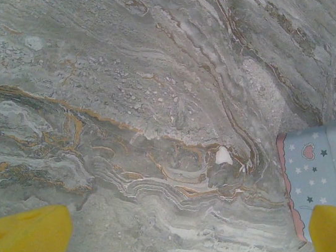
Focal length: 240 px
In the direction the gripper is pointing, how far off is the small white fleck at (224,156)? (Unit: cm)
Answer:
Estimated 13.4 cm.
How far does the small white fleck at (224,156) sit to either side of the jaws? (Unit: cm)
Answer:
Estimate: 3.4 cm to the right.
